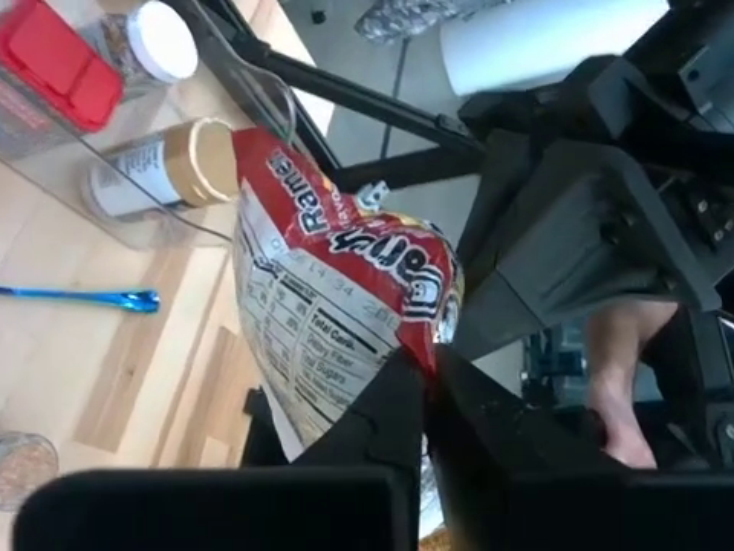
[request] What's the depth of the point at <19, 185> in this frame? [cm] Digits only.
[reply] 33.4
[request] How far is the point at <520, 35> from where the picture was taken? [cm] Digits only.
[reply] 398.6
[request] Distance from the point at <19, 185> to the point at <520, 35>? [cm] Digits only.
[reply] 437.2
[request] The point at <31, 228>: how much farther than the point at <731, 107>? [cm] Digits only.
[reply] 21.3
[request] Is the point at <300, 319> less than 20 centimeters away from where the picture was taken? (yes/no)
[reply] Yes
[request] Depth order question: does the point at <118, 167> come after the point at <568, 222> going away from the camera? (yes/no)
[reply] Yes
